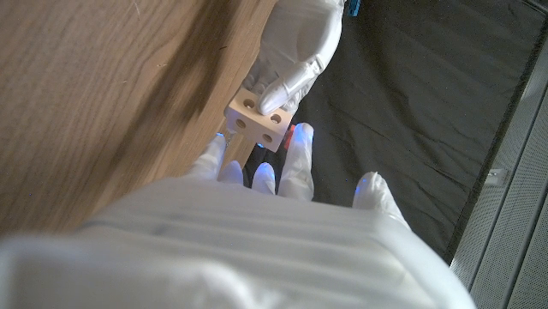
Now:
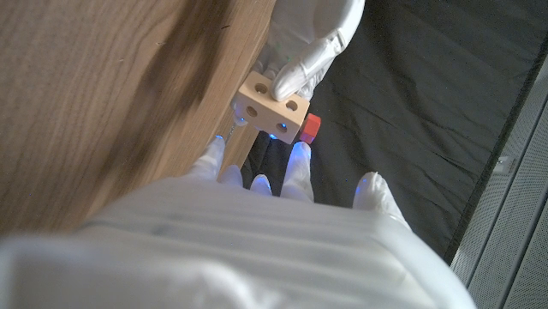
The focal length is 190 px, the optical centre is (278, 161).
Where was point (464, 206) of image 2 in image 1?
[457, 218]
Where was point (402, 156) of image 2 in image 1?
[396, 168]
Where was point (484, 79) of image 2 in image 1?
[473, 94]
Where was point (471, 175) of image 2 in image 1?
[463, 187]
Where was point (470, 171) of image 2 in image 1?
[462, 183]
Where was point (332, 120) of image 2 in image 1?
[327, 132]
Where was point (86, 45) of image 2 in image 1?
[93, 69]
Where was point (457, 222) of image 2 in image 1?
[450, 234]
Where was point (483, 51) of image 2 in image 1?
[471, 68]
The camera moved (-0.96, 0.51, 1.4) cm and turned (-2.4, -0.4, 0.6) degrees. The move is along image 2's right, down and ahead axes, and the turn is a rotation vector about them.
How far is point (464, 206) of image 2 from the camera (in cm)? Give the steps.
Match in image 1: (457, 218)
Lens distortion: small
Corrected for the turn = (457, 218) rotated by (2.4, 0.4, -0.6) degrees = (458, 208)
Parallax in x = 458 - 464 = -6 px, too small to triangulate
Depth by eye ≈ 69.8 cm
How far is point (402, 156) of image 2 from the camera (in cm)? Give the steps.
Match in image 1: (396, 168)
Lens distortion: small
Corrected for the turn = (396, 168) rotated by (2.4, 0.4, -0.6) degrees = (398, 159)
Parallax in x = 398 - 402 = -4 px, too small to triangulate
Depth by eye ≈ 71.2 cm
